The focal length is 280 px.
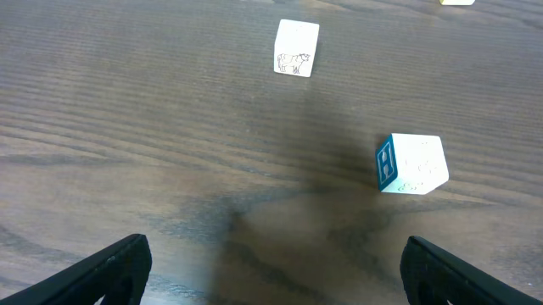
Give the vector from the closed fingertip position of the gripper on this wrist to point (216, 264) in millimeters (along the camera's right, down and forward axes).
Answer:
(-34, 35, 73)

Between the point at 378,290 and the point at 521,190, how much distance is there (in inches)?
5.06

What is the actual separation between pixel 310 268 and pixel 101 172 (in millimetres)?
155

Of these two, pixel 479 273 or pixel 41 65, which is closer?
pixel 479 273

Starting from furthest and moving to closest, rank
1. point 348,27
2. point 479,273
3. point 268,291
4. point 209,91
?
point 348,27 > point 209,91 > point 268,291 > point 479,273

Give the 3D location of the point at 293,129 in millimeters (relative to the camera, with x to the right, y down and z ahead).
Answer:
(15, -18, 207)

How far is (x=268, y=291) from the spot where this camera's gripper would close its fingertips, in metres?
0.083

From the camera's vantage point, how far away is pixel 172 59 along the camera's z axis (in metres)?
0.232

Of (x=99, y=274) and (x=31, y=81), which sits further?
(x=31, y=81)

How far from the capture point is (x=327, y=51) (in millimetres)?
241

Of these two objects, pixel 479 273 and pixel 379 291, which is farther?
pixel 379 291

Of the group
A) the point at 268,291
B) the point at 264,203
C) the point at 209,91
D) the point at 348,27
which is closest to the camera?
the point at 268,291

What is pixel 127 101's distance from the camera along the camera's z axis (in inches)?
8.44

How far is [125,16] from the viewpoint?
0.829 ft

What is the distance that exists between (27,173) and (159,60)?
0.126 meters

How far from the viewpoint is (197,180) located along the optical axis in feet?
0.620

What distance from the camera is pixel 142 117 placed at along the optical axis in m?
0.209

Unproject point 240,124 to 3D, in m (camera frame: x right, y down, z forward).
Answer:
(-0.025, -0.021, 0.208)

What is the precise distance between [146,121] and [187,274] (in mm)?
115

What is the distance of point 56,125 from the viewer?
0.204 meters

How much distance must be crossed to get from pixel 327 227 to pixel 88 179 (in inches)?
6.49

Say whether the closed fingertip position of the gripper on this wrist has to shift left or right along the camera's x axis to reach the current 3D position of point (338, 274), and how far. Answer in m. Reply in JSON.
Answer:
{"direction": "right", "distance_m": 0.041}

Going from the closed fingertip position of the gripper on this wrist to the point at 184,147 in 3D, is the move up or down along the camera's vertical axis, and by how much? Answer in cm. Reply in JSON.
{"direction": "up", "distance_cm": 3.8}

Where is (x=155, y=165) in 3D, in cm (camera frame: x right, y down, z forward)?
(-8.3, 0.9, 19.3)

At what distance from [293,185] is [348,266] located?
0.061 metres

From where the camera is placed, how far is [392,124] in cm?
21.2

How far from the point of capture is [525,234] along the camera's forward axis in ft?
0.592
